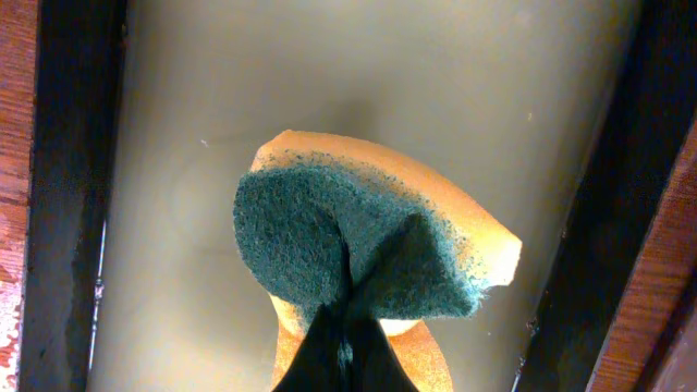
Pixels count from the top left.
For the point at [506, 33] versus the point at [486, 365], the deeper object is the point at [486, 365].
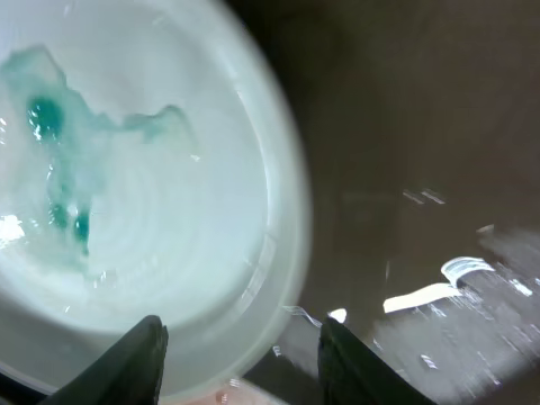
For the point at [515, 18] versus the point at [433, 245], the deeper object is the point at [433, 245].
